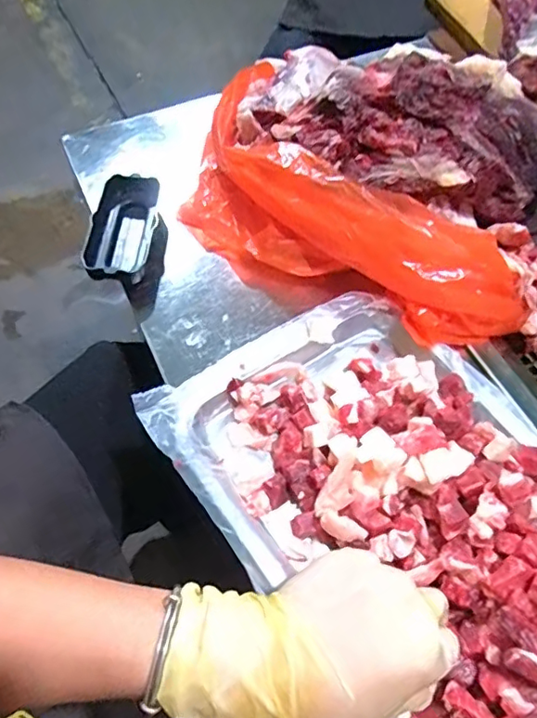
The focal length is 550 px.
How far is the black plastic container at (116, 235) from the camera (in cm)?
46.9
